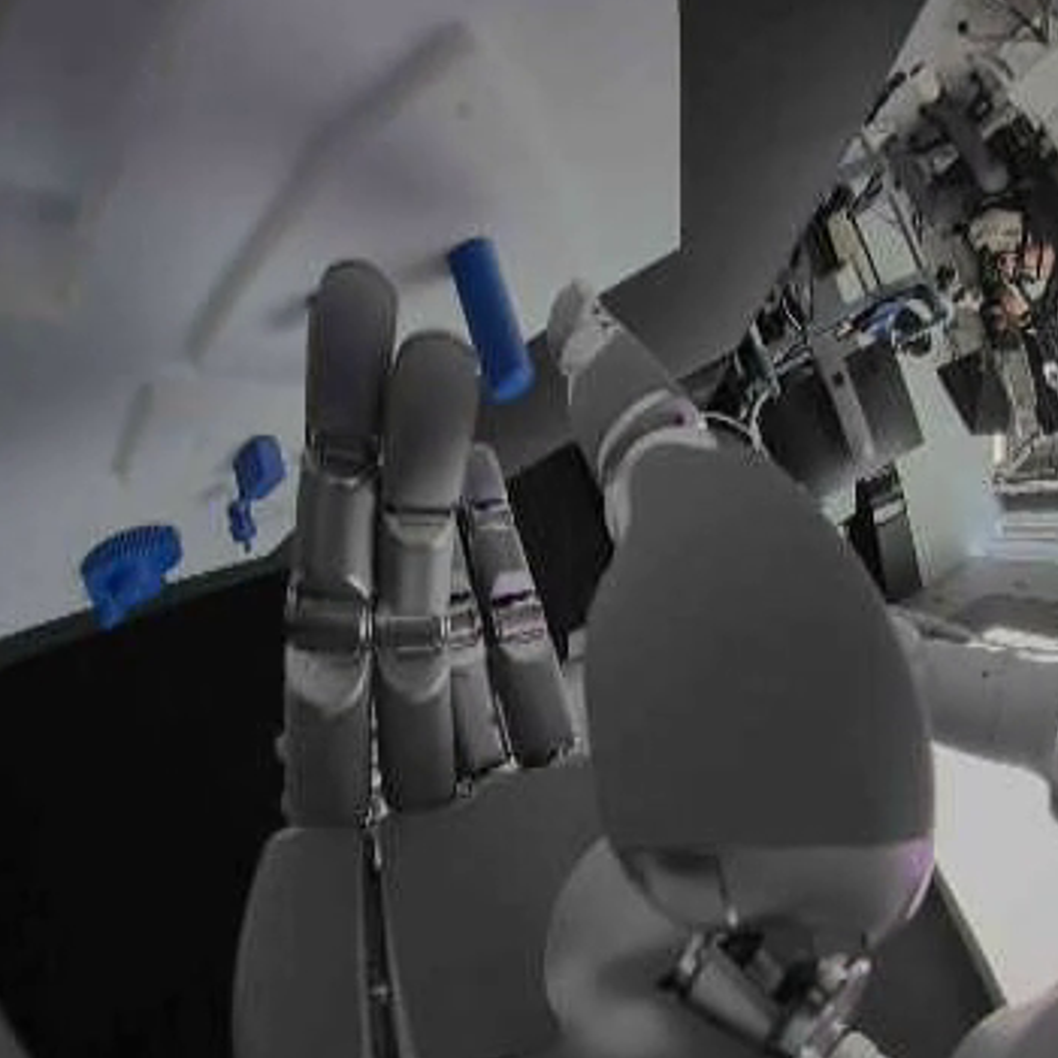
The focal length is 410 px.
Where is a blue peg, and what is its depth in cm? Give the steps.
Location: (488, 315)
Endpoints: (467, 239), (514, 399)
Size in the image = √((514 - 467)² + (399 - 239)²) = 167 px
True size ≈ 4.7 cm
Distance = focal length · true size / size in the image = 410 · 4.7 / 167 = 11.5 cm
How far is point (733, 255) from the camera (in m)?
0.248
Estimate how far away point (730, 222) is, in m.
0.203
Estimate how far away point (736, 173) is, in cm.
15.9
